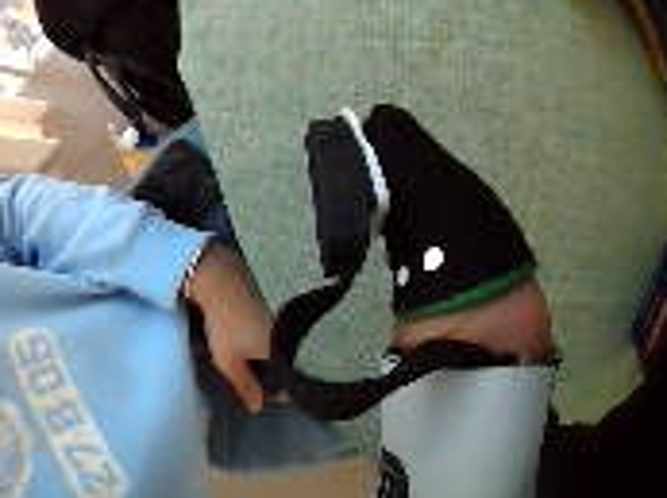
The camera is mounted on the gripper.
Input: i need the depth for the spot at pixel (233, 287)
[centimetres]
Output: 24.9 centimetres
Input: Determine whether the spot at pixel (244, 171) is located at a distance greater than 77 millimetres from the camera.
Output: yes
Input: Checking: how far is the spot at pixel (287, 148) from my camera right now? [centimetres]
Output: 15.6 centimetres
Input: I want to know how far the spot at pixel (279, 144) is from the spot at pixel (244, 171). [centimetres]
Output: 2.6 centimetres
